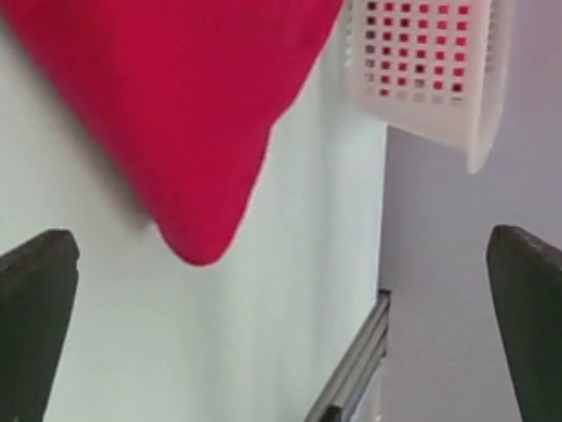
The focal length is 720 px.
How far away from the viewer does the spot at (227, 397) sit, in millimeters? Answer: 407
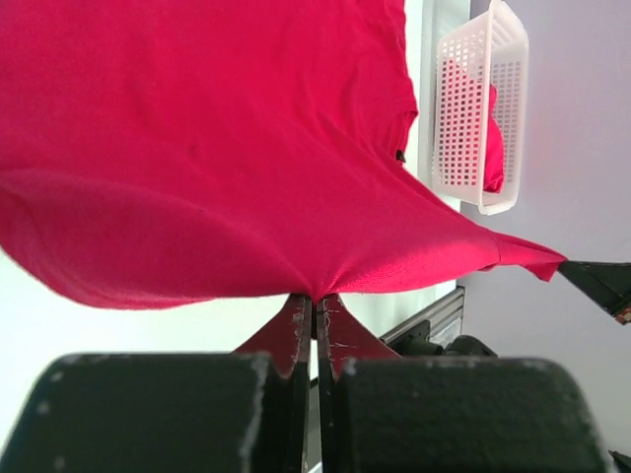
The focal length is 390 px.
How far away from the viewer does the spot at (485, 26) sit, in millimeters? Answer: 605
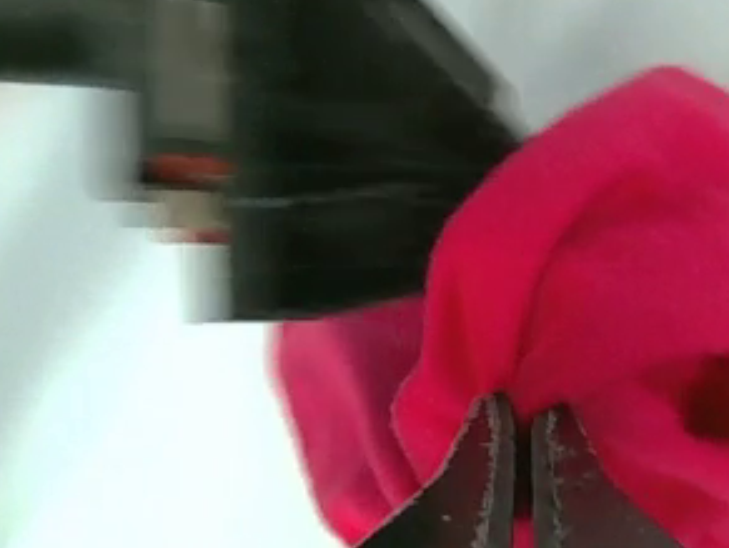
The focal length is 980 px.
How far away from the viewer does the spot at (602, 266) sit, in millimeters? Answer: 150
